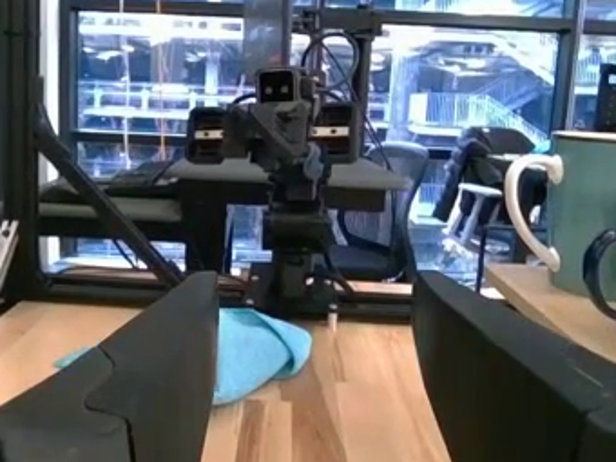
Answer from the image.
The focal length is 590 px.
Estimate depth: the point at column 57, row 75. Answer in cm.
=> The point at column 57, row 75 sits about 408.4 cm away.
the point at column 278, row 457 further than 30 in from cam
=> no
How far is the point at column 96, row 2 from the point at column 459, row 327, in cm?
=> Roughly 454.6 cm in a straight line.
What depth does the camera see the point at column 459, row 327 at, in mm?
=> Depth: 87 mm.
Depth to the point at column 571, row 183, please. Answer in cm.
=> Somewhere near 44.5 cm.
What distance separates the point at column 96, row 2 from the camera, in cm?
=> Around 402.6 cm.
